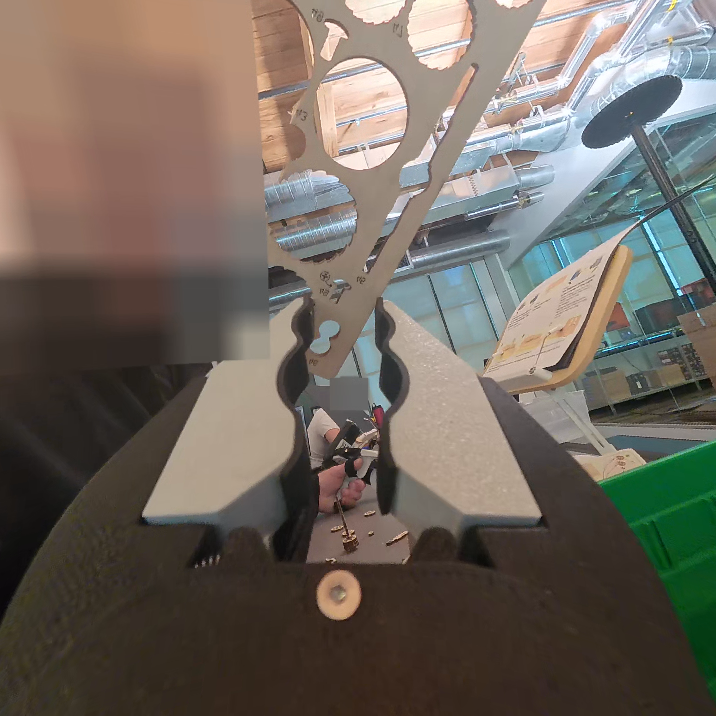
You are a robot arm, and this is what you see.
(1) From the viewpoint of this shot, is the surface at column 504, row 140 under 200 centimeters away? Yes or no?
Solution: No
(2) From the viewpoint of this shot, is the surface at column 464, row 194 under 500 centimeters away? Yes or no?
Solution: Yes
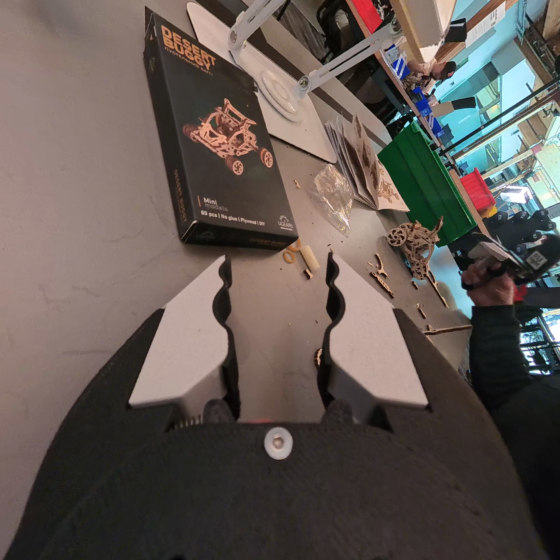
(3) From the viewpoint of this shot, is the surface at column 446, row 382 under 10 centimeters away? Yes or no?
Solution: Yes
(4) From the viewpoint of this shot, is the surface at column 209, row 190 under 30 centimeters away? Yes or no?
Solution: Yes
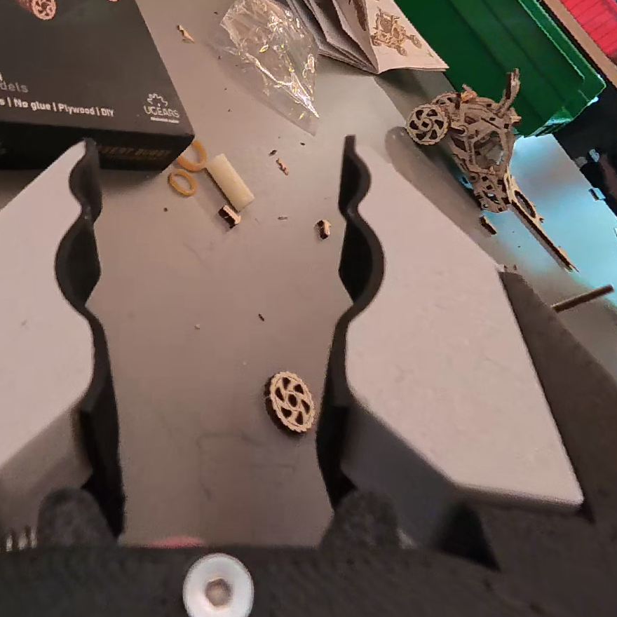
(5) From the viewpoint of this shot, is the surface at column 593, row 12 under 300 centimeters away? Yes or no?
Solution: Yes
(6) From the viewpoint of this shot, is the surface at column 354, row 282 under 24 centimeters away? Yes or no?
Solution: Yes
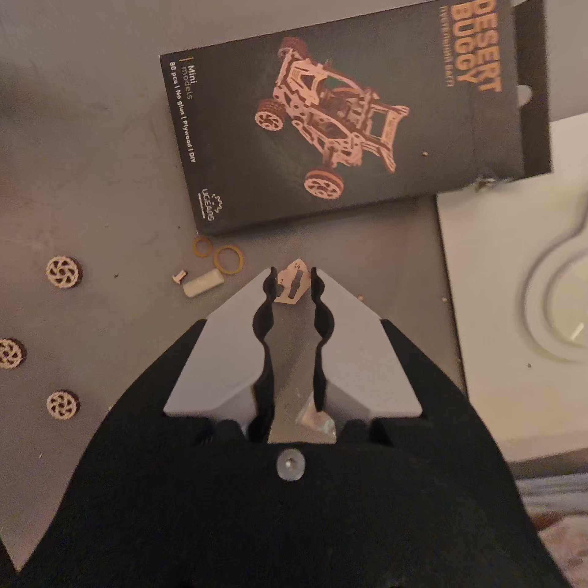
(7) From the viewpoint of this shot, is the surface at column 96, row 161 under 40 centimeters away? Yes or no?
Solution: Yes
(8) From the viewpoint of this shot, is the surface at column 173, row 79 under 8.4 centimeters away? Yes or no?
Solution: No
